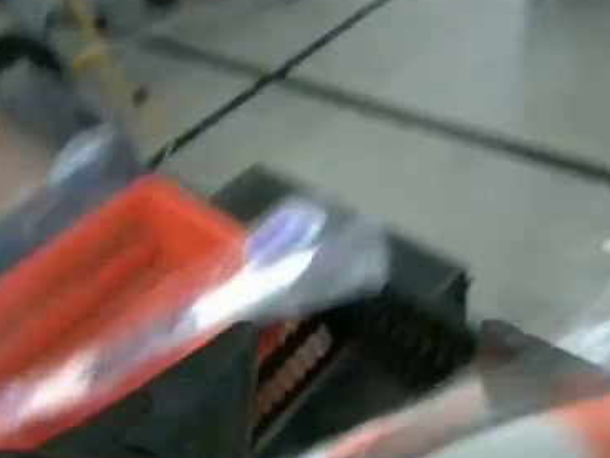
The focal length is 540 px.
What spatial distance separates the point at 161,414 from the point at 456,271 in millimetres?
667

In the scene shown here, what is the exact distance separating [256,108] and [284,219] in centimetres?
195.1

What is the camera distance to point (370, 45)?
2269 millimetres

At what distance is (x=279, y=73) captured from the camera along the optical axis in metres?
2.255

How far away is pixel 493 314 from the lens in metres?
1.215

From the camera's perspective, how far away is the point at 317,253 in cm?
18.6

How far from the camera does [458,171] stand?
5.221 feet

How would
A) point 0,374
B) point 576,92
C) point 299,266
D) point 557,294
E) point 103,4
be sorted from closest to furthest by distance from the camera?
point 299,266, point 0,374, point 557,294, point 576,92, point 103,4

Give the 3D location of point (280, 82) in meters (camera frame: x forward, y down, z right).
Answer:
(2.199, -0.592, -0.097)

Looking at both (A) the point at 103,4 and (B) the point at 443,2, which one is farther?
(A) the point at 103,4

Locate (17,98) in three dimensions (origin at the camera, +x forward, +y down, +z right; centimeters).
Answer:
(34.4, -8.2, -18.2)

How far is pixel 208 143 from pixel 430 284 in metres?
1.448

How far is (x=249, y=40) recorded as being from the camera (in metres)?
2.539

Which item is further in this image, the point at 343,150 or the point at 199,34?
the point at 199,34

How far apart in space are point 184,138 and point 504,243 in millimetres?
1243

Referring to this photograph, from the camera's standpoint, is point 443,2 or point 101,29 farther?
point 101,29

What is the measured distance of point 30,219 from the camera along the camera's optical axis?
257 mm

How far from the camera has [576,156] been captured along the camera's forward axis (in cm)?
153.1

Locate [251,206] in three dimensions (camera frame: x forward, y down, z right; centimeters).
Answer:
(91.5, -3.7, -9.1)

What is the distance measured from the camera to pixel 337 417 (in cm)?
22.5

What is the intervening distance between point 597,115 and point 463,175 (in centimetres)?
48.0

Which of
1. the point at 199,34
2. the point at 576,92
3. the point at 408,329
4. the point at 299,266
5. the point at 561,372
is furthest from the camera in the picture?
the point at 199,34

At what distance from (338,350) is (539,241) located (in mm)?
1237
